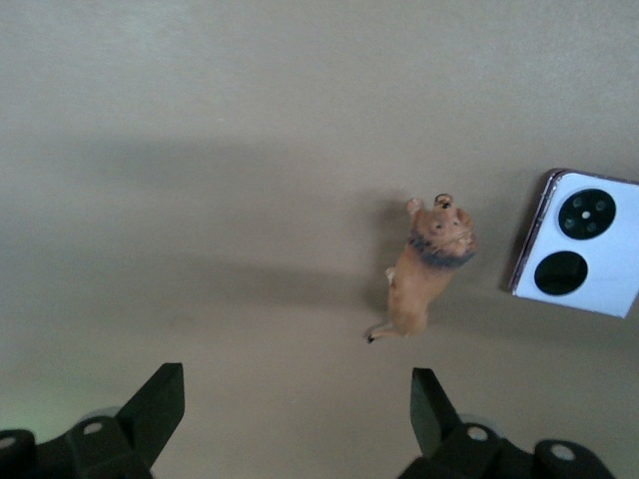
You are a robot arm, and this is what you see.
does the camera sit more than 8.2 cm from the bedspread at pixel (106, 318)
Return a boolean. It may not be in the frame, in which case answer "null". null
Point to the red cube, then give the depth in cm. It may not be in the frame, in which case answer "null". null
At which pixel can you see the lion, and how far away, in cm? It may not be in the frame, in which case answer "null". (429, 267), 20 cm
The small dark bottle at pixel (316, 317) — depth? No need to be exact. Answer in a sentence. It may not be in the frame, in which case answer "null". null
